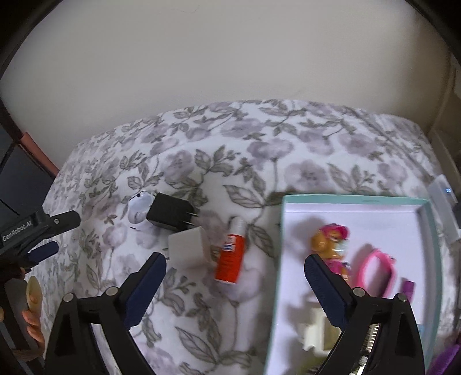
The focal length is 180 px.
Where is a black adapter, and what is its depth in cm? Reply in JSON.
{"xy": [170, 213], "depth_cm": 21.2}
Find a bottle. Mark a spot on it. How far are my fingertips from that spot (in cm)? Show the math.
Where the fingertips would meet: at (235, 252), depth ~ 12.9 cm
Bottle: at (229, 263), depth ~ 17.4 cm
Forward = object depth - fingertip depth = 17.4 - 12.9 = 4.5 cm
Right of the fingertips ~ -0.5 cm
Down from the fingertips ~ 2.5 cm
Total distance = sqrt(forward**2 + right**2 + down**2) = sqrt(4.5**2 + (-0.5)**2 + 2.5**2) = 5.2 cm
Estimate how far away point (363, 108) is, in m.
0.28
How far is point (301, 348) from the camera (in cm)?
12.7
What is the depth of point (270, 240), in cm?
19.7
